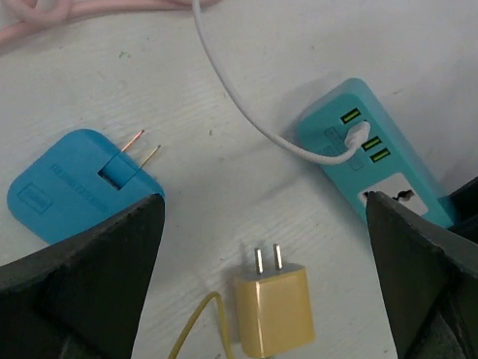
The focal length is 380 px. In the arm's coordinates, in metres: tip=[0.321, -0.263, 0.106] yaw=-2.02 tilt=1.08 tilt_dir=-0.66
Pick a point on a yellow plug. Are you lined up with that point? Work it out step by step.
Yellow plug: pixel (273, 310)
Where the gripper would land if lowered vertically: (215, 202)
Offset right in the image ≈ 0.030 m
Offset up in the image ≈ -0.059 m
Image right, in the arm's axes = (cos(yaw), sin(yaw)) = (cos(-2.02), sin(-2.02)) = (-0.434, -0.901)
Image up, in the arm's axes = (-sin(yaw), cos(yaw)) = (0.901, -0.434)
Move = offset right × image right + offset up × image up = 0.030 × (-0.434, -0.901) + (-0.059) × (0.901, -0.434) = (-0.066, -0.001) m
Target = tip + move = (0.321, -0.263) + (-0.066, -0.001) = (0.255, -0.264) m
Distance to move = √((-0.066)² + (-0.001)²) = 0.066 m
Lined up (within 0.02 m)? 0.066 ≥ 0.02, so no
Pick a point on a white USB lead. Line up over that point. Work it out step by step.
White USB lead: pixel (354, 138)
Where the gripper would land if lowered vertically: (215, 202)
Offset right in the image ≈ 0.071 m
Offset up in the image ≈ 0.037 m
Image right, in the arm's axes = (cos(yaw), sin(yaw)) = (cos(-2.02), sin(-2.02)) = (-0.434, -0.901)
Image up, in the arm's axes = (-sin(yaw), cos(yaw)) = (0.901, -0.434)
Move = offset right × image right + offset up × image up = 0.071 × (-0.434, -0.901) + 0.037 × (0.901, -0.434) = (0.003, -0.080) m
Target = tip + move = (0.321, -0.263) + (0.003, -0.080) = (0.324, -0.343) m
Distance to move = √(0.003² + (-0.080)²) = 0.080 m
Lined up already (within 0.02 m)? 0.080 ≥ 0.02, so no
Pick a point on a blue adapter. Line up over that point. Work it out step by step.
Blue adapter: pixel (82, 183)
Where the gripper would land if lowered vertically: (215, 202)
Offset right in the image ≈ -0.073 m
Offset up in the image ≈ 0.008 m
Image right, in the arm's axes = (cos(yaw), sin(yaw)) = (cos(-2.02), sin(-2.02)) = (-0.434, -0.901)
Image up, in the arm's axes = (-sin(yaw), cos(yaw)) = (0.901, -0.434)
Move = offset right × image right + offset up × image up = -0.073 × (-0.434, -0.901) + 0.008 × (0.901, -0.434) = (0.039, 0.062) m
Target = tip + move = (0.321, -0.263) + (0.039, 0.062) = (0.360, -0.201) m
Distance to move = √(0.039² + 0.062²) = 0.073 m
Lined up already (within 0.02 m)? 0.073 ≥ 0.02, so no
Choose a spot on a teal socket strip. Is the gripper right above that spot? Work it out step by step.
Teal socket strip: pixel (373, 152)
Where the gripper would land if lowered vertically: (215, 202)
Offset right in the image ≈ 0.086 m
Offset up in the image ≈ 0.031 m
Image right, in the arm's axes = (cos(yaw), sin(yaw)) = (cos(-2.02), sin(-2.02)) = (-0.434, -0.901)
Image up, in the arm's axes = (-sin(yaw), cos(yaw)) = (0.901, -0.434)
Move = offset right × image right + offset up × image up = 0.086 × (-0.434, -0.901) + 0.031 × (0.901, -0.434) = (-0.009, -0.091) m
Target = tip + move = (0.321, -0.263) + (-0.009, -0.091) = (0.312, -0.354) m
Distance to move = √((-0.009)² + (-0.091)²) = 0.091 m
Lined up (within 0.02 m)? 0.091 ≥ 0.02, so no
